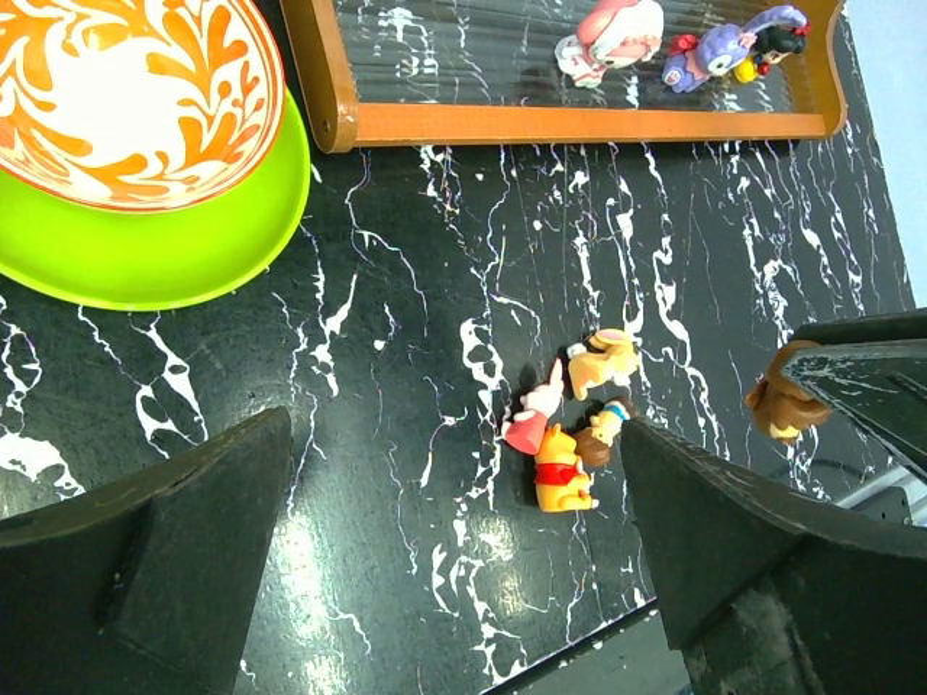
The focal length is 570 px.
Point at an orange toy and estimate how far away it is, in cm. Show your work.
Position in the image: (561, 481)
Endpoints: (549, 429), (569, 509)
Apparent span = √((569 - 549)² + (509 - 429)²) = 82 px
True span ≈ 4.6 cm
Distance from the camera = focal length · true span / apparent span = 570 · 4.6 / 82 = 32.0 cm
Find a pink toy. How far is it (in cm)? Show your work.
Position in the image: (523, 433)
Endpoints: (521, 397), (553, 412)
Apparent span = √((553 - 521)² + (412 - 397)²) = 35 px
True span ≈ 2.0 cm
Distance from the camera = focal length · true span / apparent span = 570 · 2.0 / 35 = 32.6 cm
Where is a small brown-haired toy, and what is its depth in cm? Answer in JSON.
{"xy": [784, 409], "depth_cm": 23.9}
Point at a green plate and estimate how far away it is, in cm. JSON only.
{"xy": [126, 261], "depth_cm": 24.0}
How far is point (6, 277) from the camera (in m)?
0.224
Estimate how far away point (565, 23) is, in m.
0.399
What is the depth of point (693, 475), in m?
0.104
